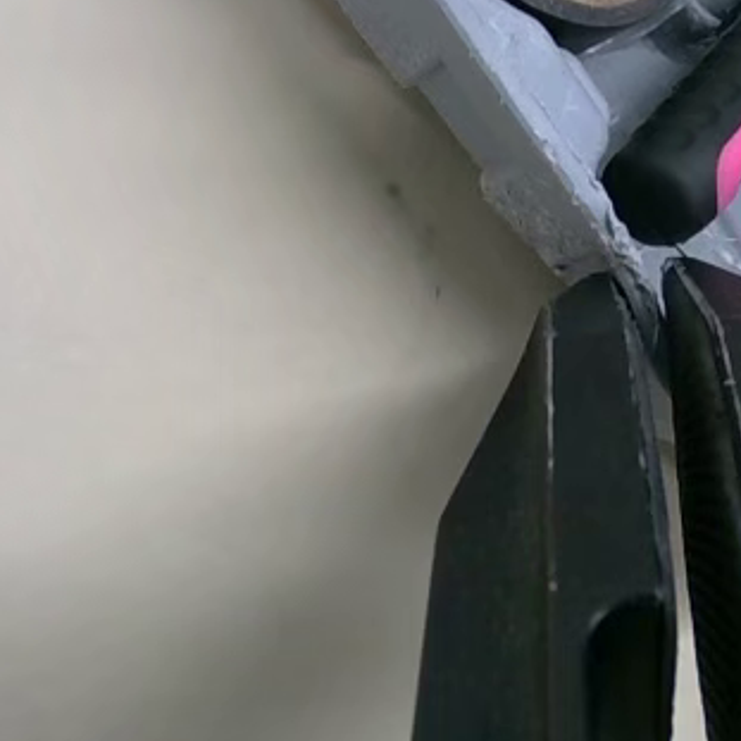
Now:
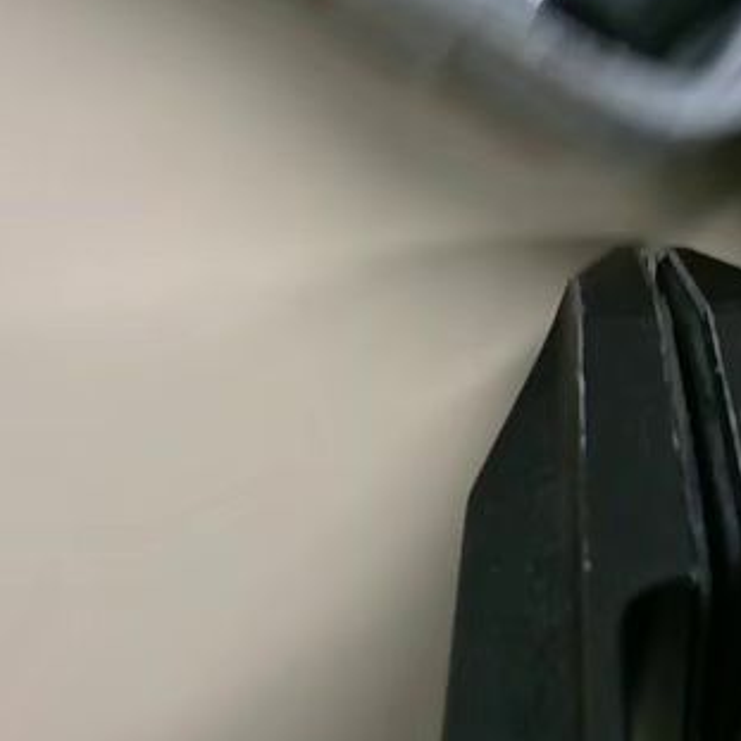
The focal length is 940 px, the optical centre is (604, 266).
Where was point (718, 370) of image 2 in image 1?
on the gripper
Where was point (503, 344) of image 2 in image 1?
hidden
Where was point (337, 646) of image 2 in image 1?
out of view
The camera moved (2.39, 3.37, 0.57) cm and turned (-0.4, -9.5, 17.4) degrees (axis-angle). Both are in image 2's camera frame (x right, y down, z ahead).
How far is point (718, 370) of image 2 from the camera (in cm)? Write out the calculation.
Match in image 1: it moves with the camera, so can't triangulate
Depth ≈ 6.8 cm
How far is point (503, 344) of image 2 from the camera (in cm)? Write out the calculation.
Match in image 1: hidden, so can't triangulate
Depth ≈ 10.0 cm
